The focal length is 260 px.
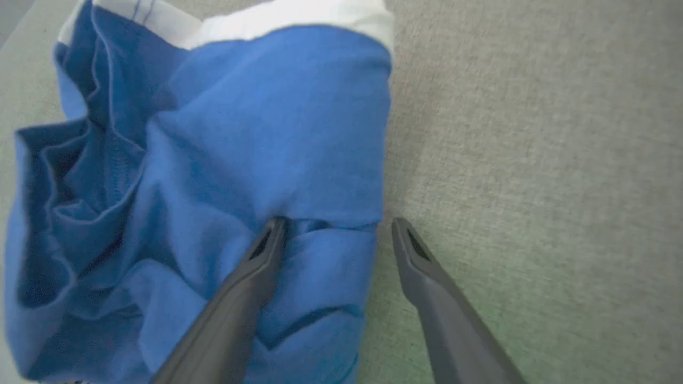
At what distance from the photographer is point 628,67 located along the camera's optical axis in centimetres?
11.1

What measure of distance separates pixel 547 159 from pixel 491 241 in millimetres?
43

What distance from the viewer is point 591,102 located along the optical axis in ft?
0.364

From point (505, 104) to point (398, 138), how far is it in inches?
2.00

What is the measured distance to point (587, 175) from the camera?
4.06 inches

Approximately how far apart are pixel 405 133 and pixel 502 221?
5.9 centimetres

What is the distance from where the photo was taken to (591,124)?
10.8cm

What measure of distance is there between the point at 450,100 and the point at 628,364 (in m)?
0.125

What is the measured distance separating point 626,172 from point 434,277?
9.5cm

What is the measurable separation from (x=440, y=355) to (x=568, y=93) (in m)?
0.128

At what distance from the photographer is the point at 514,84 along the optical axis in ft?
0.402

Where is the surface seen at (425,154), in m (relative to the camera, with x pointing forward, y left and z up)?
(0.123, -0.039, 0.027)

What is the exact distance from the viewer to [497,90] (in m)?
0.124

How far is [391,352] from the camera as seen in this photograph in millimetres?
106

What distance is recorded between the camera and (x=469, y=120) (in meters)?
0.123

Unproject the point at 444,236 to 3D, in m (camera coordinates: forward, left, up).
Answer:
(0.111, -0.044, -0.010)

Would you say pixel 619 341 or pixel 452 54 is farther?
pixel 452 54

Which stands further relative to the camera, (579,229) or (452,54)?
(452,54)

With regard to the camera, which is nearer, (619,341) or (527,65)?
(619,341)

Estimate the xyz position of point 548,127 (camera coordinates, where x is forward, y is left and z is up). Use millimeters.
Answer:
(113, -90, 38)

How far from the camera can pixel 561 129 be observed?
0.365 feet
